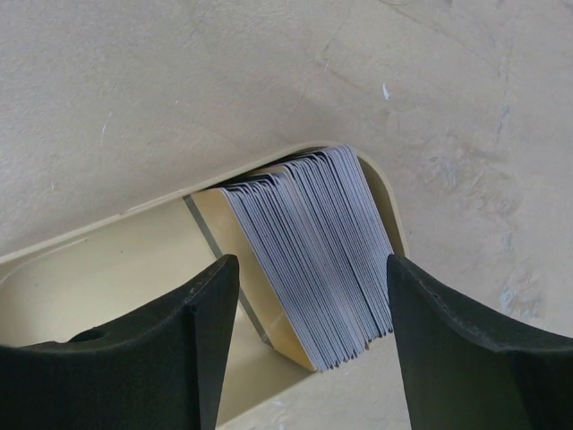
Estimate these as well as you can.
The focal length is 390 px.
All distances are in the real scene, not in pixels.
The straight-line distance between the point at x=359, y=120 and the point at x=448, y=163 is 0.068 metres.
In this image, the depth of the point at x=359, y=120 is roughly 0.211 metres.
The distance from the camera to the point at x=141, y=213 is 0.182 metres.
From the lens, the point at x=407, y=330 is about 0.113 metres away.
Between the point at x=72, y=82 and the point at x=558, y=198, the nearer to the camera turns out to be the point at x=72, y=82.
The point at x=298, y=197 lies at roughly 0.145 metres from the camera.
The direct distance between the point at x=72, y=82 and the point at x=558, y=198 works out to 0.307 metres.
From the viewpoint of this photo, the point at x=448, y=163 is 0.234 metres away.
